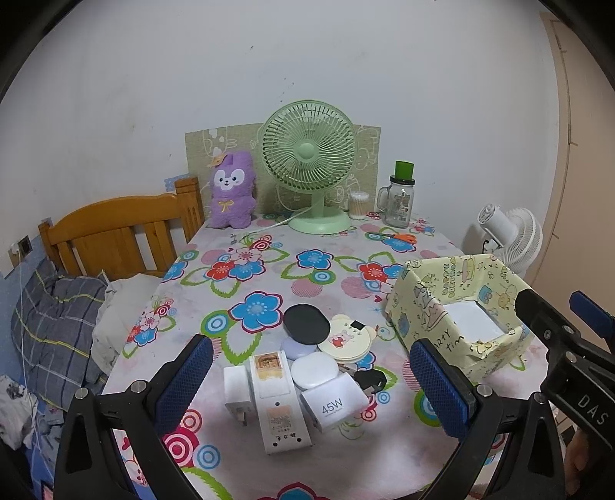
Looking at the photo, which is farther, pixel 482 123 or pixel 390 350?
pixel 482 123

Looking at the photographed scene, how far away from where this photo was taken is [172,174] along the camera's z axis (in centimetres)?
61.8

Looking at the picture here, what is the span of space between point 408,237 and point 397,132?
0.346 meters

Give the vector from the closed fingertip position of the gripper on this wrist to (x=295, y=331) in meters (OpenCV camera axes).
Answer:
(-0.019, 0.047, 0.170)

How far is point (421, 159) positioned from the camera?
665 millimetres

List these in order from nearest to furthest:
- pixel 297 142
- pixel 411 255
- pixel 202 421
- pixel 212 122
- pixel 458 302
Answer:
pixel 202 421, pixel 458 302, pixel 297 142, pixel 411 255, pixel 212 122

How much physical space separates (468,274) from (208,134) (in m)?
0.735

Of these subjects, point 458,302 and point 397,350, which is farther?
point 458,302

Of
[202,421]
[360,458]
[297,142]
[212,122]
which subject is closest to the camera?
[360,458]

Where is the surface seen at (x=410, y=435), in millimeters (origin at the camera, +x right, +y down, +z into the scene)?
(104, 174, 185)

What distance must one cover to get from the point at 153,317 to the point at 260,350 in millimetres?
204

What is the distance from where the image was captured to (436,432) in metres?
0.182

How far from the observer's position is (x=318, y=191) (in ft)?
1.741

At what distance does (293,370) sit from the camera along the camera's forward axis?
0.819 feet

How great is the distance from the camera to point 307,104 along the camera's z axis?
1.315ft

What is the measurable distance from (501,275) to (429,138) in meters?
0.563

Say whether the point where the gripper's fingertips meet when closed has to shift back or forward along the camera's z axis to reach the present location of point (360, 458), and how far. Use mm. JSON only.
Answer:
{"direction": "forward", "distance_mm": 41}

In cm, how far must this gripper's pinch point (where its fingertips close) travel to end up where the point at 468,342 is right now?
15.4

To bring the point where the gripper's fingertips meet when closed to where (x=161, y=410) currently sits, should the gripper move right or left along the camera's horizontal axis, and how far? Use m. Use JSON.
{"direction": "left", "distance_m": 0.049}

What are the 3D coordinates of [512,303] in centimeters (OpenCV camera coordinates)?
(31.4, 5.4, 26.5)

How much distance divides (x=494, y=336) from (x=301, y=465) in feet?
1.073

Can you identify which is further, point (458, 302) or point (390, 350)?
point (458, 302)

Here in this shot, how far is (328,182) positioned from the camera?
504 millimetres

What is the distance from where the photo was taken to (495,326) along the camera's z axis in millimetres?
294

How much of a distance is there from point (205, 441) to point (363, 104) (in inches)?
32.11

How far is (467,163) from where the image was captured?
671mm

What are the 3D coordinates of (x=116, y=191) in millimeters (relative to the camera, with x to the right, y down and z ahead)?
(-694, -276, 601)
